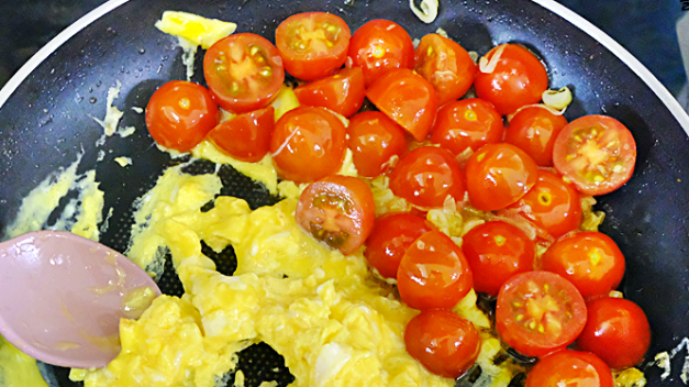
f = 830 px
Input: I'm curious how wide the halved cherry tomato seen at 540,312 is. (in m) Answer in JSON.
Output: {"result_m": 0.028}
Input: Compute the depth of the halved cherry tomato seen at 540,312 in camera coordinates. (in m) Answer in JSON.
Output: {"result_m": 0.262}
